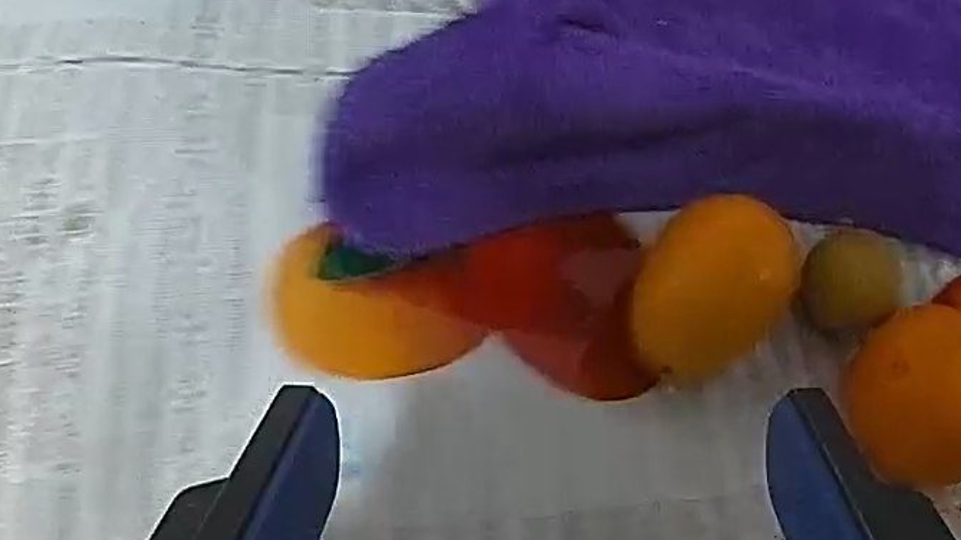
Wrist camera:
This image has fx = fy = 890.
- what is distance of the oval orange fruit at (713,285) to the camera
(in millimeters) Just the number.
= 171
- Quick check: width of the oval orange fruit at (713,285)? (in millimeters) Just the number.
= 42
